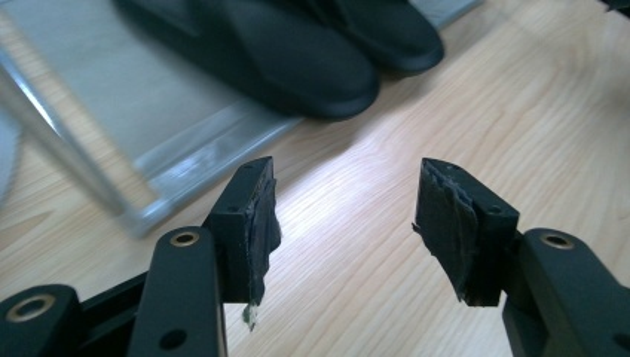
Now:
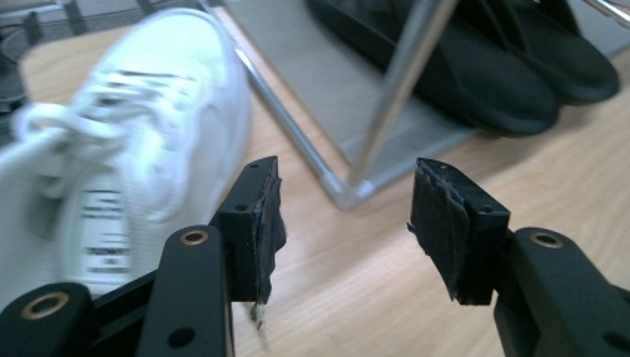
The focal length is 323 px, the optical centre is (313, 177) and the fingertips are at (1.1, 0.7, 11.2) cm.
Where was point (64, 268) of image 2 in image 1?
out of view
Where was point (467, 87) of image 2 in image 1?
[274, 73]
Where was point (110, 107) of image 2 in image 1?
out of view
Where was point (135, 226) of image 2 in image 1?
out of view
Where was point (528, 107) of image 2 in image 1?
[347, 87]
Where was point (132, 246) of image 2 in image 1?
out of view
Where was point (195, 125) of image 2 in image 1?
out of view
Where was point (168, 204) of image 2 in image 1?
out of view
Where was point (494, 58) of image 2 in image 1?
[310, 37]
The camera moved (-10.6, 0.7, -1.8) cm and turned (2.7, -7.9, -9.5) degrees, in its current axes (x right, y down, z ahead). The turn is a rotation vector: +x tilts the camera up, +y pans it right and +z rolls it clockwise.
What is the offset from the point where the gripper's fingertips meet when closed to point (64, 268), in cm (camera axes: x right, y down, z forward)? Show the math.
Same point in image 1: out of view, so can't triangulate
Estimated depth: about 14.8 cm
Right of the camera: about -11.6 cm
Down from the camera: about 4.2 cm
From the fingertips = (right, down, depth) - fingertips = (-11.6, 4.2, 14.8) - (1.1, 0.7, 11.2) = (-12.7, 3.5, 3.6) cm
Is that point where the fingertips would close? no
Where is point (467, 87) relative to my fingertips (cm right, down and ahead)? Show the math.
Same point in image 1: (274, 73)
Lens distortion: small
Without the rotation = (274, 73) rotated by (-2.7, 7.9, 9.5) degrees = (335, 89)
Disparity in x = 335 - 467 = -132 px
Pixels from centre = 335 - 313 = 22 px
Depth = (focal length * move right - pixels from centre * move ahead) / disparity = (323 * (-10.6) - 22 * (-1.8)) / (-132) = (-3423.8 - (-39.6)) / (-132) = -3384.2 / (-132) = 25.6 cm
Right of the camera = (x - centre x) * depth / focal length = (467 - 313) * 25.6 / 323 = 12.2 cm
Down from the camera = (y - centre y) * depth / focal length = (87 - 177) * 25.6 / 323 = -7.1 cm
From the fingertips = (right, down, depth) - fingertips = (12.2, -7.1, 25.6) - (1.1, 0.7, 11.2) = (11.1, -7.8, 14.4) cm
Is that point where the fingertips would close? no
